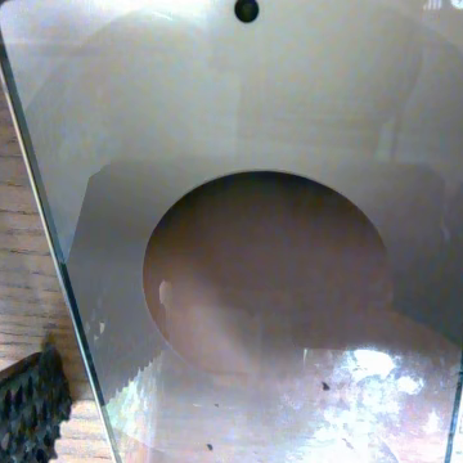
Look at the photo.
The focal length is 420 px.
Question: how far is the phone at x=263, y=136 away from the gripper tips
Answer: 5.6cm

